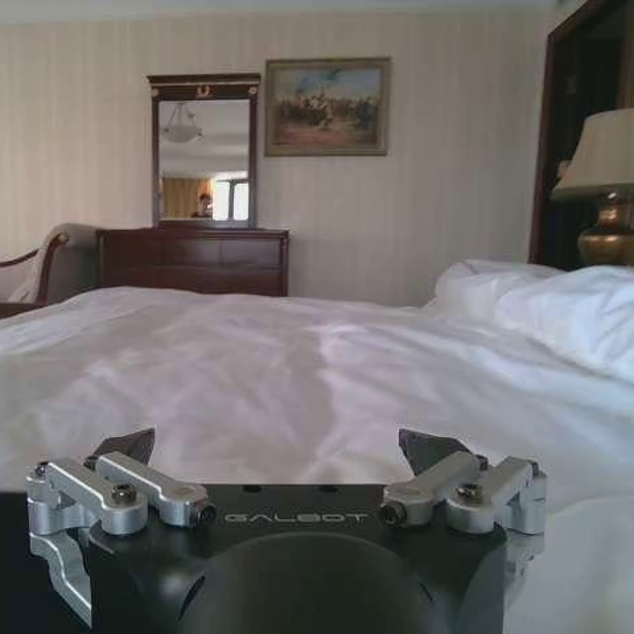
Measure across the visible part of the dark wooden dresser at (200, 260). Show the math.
Real size ≈ 113.9 cm
Opposite edges: (100, 257), (287, 263)
Size in pixels = sqrt((287 - 100)^2 + (263 - 257)^2) = 187 px
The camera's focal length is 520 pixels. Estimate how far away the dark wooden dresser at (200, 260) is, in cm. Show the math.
Distance = focal length * real size / size in pixels = 520 * 113.9 / 187 = 316.7 cm
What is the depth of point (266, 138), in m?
3.42
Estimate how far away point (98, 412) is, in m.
0.49
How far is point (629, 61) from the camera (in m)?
2.34
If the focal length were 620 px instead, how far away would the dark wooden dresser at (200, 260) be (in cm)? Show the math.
Distance = focal length * real size / size in pixels = 620 * 113.9 / 187 = 377.6 cm
